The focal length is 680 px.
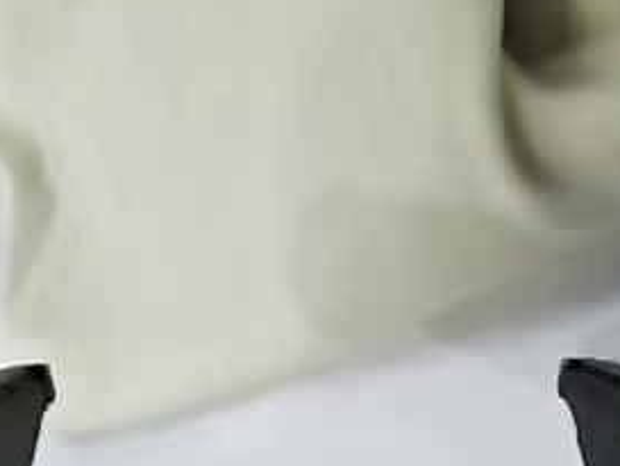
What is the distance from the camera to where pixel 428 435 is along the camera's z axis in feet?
0.37

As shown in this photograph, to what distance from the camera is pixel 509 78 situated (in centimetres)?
9.0

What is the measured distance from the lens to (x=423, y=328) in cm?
11.2

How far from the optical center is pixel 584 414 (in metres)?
0.08

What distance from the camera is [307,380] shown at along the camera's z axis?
0.459ft

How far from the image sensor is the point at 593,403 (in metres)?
0.08

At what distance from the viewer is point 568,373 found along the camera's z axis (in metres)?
0.09

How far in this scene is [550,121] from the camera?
0.09m
